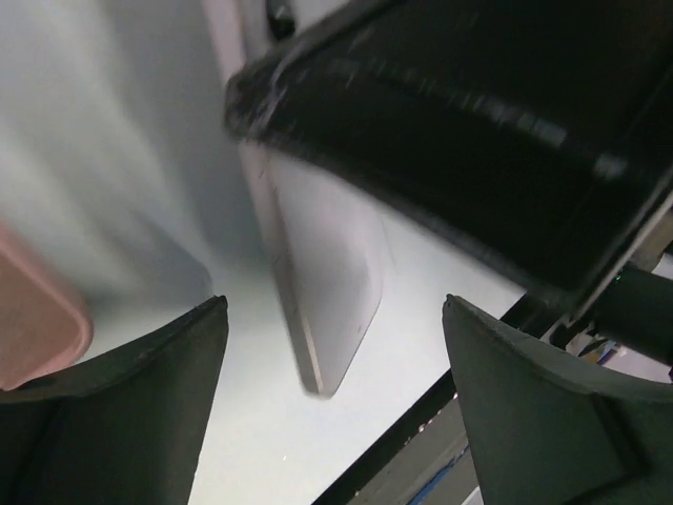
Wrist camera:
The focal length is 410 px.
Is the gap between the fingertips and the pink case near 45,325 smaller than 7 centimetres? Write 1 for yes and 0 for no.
0

